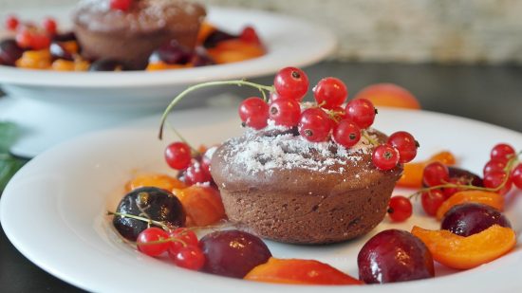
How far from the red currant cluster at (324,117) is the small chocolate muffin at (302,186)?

Close to 3 cm.

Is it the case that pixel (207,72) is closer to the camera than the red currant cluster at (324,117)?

No

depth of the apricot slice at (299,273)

The depth is 39 cm.

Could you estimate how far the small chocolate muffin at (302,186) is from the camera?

It's about 42 cm away.

